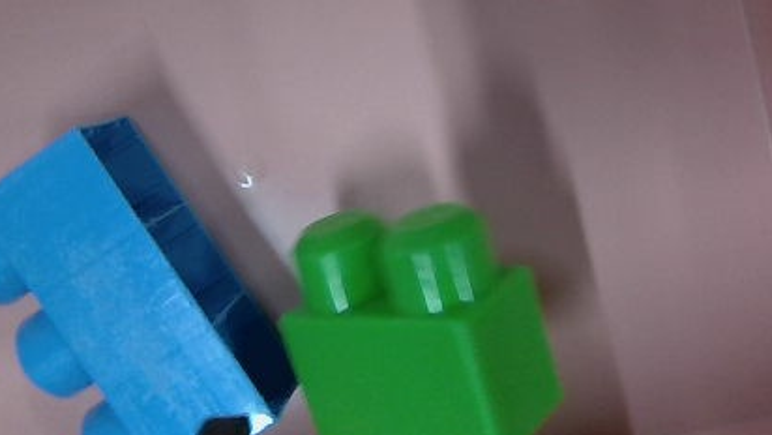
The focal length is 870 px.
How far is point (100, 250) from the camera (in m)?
0.24
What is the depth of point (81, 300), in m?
0.24
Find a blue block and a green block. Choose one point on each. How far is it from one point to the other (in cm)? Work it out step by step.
Blue block: pixel (147, 315), depth ≈ 23.7 cm
Green block: pixel (416, 344), depth ≈ 22.0 cm
Offset across the image ≈ 7.4 cm
Depth offset = 23.7 - 22.0 = 1.7 cm
Total distance = √(offset across the image² + depth offset²) = √(7.4² + 1.7²) = 7.6 cm
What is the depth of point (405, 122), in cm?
26.1
